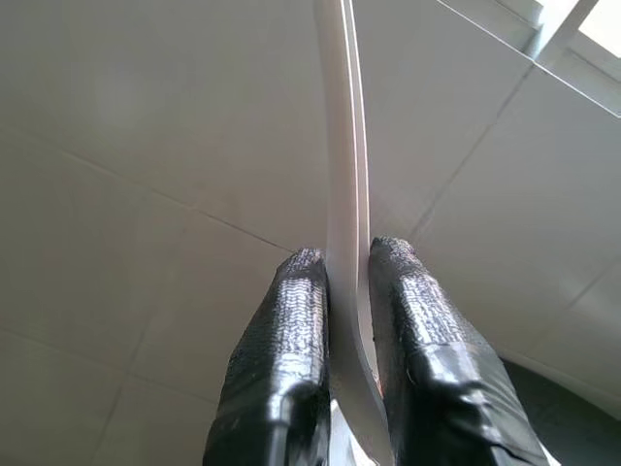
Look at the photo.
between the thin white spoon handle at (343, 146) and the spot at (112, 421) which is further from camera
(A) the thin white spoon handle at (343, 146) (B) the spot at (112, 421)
(B) the spot at (112, 421)
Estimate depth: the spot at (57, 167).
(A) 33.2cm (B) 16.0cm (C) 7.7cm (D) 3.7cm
(A) 33.2cm
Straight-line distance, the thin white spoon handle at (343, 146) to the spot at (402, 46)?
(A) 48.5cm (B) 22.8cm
(B) 22.8cm
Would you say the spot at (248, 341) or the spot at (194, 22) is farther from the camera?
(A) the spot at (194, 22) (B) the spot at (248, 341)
(A) the spot at (194, 22)
